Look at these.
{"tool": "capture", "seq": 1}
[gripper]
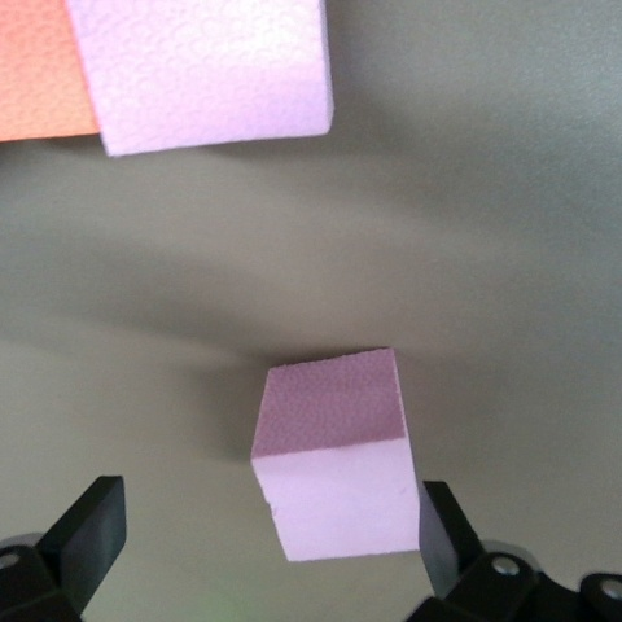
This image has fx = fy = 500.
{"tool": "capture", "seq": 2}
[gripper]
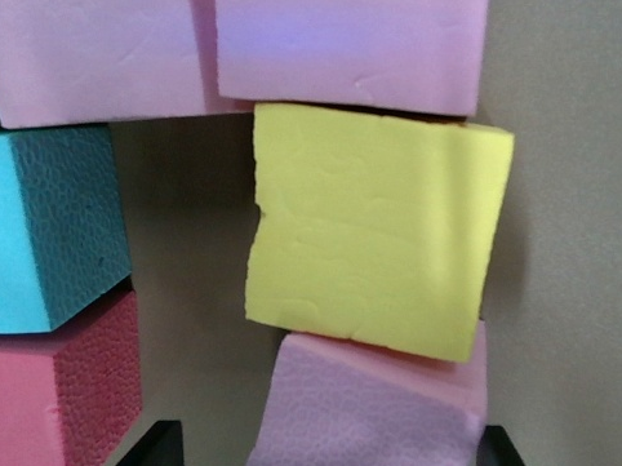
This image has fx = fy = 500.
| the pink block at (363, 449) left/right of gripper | Right. |
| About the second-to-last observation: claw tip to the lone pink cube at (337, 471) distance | 3.3 centimeters. |
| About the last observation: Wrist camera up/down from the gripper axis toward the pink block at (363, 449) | Up. |
